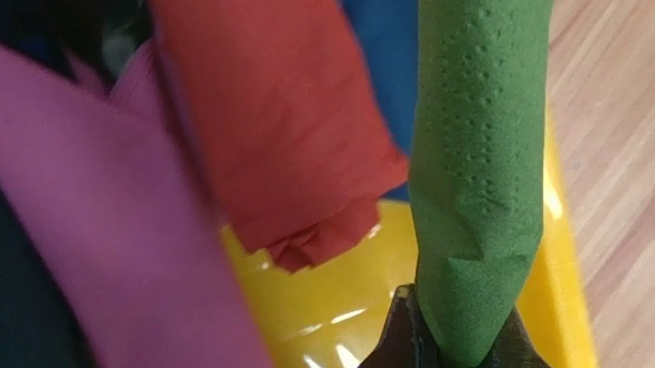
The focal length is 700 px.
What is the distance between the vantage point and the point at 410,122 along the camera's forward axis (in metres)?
0.219

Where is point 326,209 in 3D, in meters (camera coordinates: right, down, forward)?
(0.001, 0.007, 0.196)

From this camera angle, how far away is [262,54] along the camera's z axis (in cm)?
19.3

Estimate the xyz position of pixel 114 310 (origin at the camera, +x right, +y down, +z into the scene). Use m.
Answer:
(-0.056, 0.035, 0.202)

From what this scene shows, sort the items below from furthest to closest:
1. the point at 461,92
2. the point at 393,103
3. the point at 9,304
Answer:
the point at 393,103
the point at 9,304
the point at 461,92

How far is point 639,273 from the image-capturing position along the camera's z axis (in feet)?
0.921

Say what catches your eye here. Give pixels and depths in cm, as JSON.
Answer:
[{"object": "yellow tray", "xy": [328, 328], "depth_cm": 25.4}, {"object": "paper napkin", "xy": [481, 102], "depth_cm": 8.1}]

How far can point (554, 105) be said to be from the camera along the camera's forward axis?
0.859 ft

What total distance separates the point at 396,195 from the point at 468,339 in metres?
0.123

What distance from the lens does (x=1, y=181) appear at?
18.8 centimetres

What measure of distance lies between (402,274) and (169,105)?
0.342ft

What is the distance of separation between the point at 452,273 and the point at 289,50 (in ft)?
0.380

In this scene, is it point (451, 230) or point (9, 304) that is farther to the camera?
point (9, 304)

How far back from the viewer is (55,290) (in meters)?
0.199

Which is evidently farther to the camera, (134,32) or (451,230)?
(134,32)

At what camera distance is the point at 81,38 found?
7.84 inches

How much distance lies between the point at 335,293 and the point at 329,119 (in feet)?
0.263

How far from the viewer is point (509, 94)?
0.081 m
